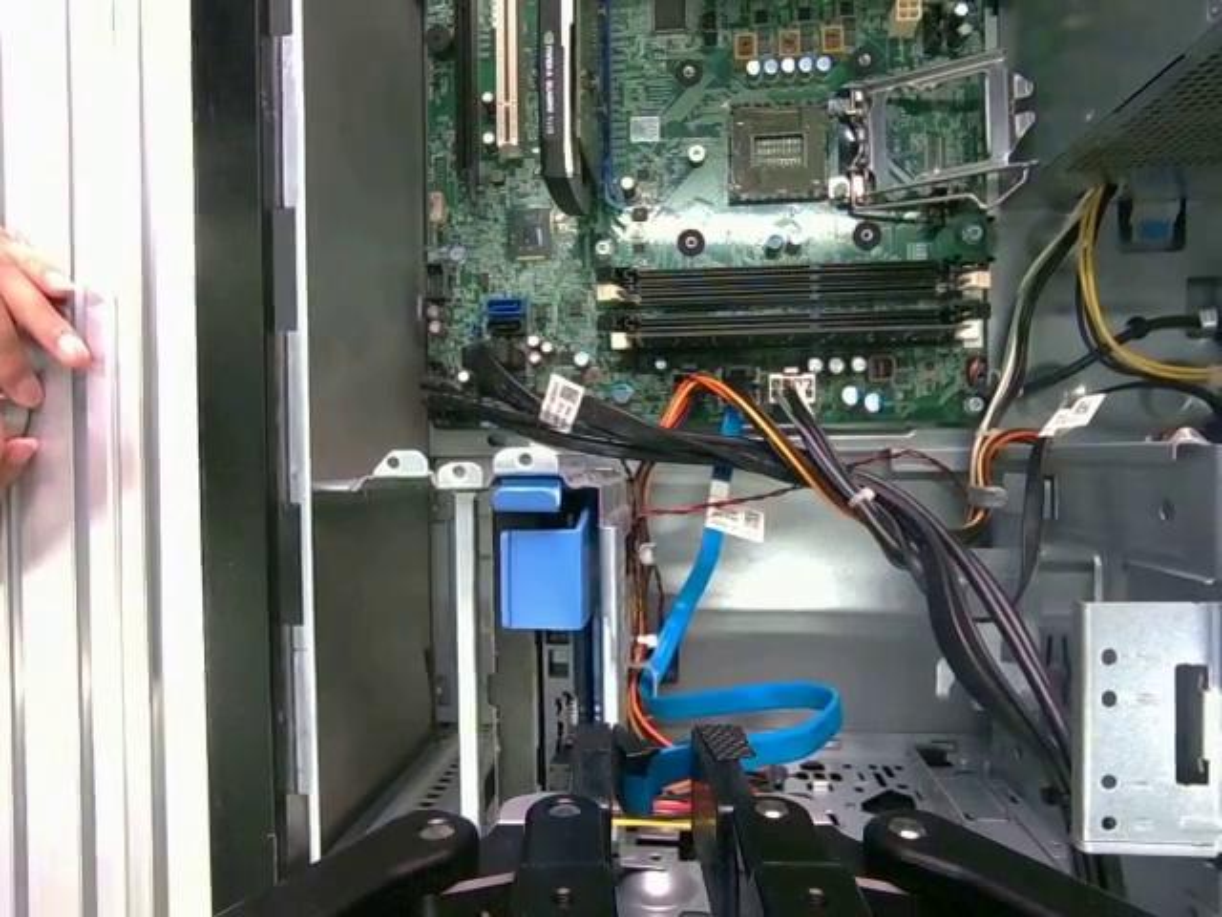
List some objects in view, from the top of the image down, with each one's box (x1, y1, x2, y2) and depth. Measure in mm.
- green motherboard: [426, 0, 989, 428]; 338 mm
- black RAM slot: [454, 0, 481, 195]; 338 mm
- silver metal bracket: [829, 50, 1037, 212]; 323 mm
- metal CPU socket: [729, 105, 827, 203]; 330 mm
- yellow cable: [1077, 187, 1222, 382]; 299 mm
- blue plastic latch: [1134, 218, 1174, 246]; 322 mm
- black RAM slot: [605, 306, 980, 350]; 313 mm
- silver metal bracket: [313, 449, 432, 495]; 204 mm
- silver metal bracket: [433, 460, 485, 825]; 202 mm
- blue plastic latch: [493, 478, 598, 632]; 201 mm
- silver metal bracket: [1073, 602, 1222, 858]; 179 mm

